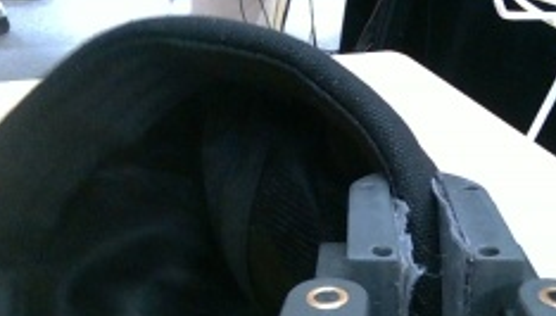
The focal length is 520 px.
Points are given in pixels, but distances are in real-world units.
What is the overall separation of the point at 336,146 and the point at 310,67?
4.2 centimetres

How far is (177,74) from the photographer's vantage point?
15.9 cm

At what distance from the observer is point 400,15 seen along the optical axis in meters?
1.501

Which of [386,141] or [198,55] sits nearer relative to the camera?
[386,141]

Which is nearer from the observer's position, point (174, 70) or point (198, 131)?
point (174, 70)

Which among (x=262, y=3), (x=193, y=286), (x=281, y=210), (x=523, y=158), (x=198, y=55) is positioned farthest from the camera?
(x=262, y=3)

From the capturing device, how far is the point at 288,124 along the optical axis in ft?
0.553

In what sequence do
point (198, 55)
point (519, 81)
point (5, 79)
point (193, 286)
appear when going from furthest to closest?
point (5, 79), point (519, 81), point (193, 286), point (198, 55)

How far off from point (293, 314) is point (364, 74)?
1.967 ft

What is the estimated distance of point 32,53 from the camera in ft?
5.604

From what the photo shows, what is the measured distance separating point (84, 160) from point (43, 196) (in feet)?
0.057

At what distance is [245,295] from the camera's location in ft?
0.661

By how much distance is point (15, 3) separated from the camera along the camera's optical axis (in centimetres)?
197.1

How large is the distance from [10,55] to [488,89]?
4.544 feet

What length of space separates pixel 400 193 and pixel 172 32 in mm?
74

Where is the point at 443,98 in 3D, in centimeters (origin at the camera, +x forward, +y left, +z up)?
(62.6, -20.7, 7.5)

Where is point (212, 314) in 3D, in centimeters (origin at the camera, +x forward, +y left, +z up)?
(20.3, 2.5, -6.1)

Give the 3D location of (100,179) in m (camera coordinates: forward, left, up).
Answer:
(0.185, 0.058, -0.008)

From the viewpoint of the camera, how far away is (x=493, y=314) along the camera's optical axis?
75mm

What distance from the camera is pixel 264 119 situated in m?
0.172

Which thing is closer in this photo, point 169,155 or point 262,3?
point 169,155

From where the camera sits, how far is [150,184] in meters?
0.190

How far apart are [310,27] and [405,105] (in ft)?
4.552
